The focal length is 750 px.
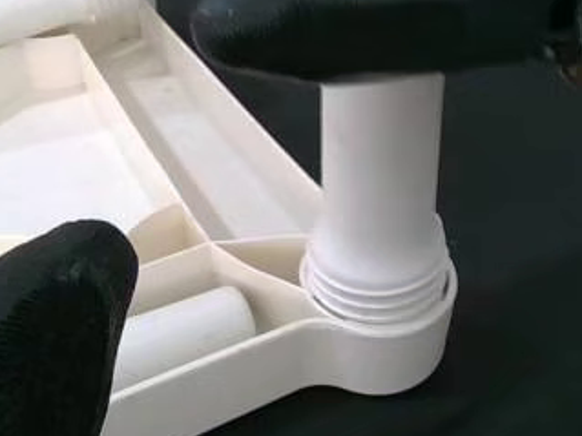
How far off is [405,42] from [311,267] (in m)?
0.133

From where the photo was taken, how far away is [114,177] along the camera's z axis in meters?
0.367

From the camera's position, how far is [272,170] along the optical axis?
0.343 meters

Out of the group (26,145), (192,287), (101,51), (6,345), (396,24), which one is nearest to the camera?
(6,345)

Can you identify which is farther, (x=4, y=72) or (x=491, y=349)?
(x=4, y=72)

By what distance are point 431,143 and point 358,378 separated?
0.089m

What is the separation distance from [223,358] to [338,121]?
85 millimetres

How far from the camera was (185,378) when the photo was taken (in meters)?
0.242

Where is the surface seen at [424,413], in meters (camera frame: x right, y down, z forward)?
(0.047, 0.068, 0.268)

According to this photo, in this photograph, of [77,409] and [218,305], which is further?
[218,305]

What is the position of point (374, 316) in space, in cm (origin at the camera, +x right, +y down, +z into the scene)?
(2.8, 3.2, 24.9)

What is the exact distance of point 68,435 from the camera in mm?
81

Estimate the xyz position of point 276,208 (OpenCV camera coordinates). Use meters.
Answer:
(-0.006, -0.005, 0.348)

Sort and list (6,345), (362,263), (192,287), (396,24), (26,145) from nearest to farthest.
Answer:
(6,345), (396,24), (362,263), (192,287), (26,145)

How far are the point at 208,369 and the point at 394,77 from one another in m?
0.136

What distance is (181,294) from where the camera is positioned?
27.8 cm

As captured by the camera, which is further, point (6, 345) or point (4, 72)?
point (4, 72)

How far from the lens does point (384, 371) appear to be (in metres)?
0.261

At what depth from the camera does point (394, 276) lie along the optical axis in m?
0.244

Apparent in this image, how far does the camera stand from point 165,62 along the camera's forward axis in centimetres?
44.7

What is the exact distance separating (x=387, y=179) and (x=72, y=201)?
0.181 m

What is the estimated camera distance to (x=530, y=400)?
27.0 cm

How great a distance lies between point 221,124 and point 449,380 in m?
0.179
